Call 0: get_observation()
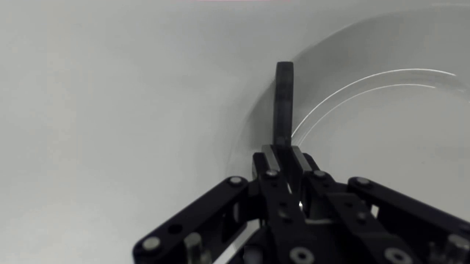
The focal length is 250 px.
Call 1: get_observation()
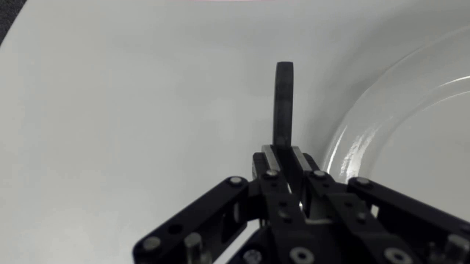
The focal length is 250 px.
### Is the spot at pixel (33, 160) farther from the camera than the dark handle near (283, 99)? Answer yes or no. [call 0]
Yes.

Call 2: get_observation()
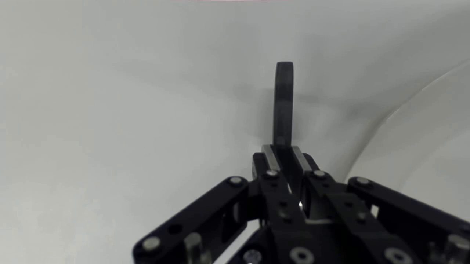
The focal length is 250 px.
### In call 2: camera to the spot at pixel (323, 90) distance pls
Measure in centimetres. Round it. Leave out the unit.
17

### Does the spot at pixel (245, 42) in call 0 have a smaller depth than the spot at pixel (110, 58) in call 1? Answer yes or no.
Yes.

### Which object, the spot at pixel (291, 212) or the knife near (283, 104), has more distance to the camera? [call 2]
knife near (283, 104)

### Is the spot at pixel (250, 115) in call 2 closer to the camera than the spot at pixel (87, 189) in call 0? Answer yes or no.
Yes.

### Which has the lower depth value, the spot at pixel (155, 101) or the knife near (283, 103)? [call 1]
knife near (283, 103)

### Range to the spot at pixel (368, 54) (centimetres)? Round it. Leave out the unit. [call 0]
17

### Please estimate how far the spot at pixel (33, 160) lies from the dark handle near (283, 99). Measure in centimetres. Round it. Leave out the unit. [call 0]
21

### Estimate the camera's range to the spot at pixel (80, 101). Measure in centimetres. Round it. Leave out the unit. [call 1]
23

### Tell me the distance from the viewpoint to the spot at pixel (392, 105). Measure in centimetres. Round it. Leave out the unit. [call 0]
19

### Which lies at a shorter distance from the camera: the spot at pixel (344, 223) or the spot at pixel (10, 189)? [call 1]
spot at pixel (344, 223)

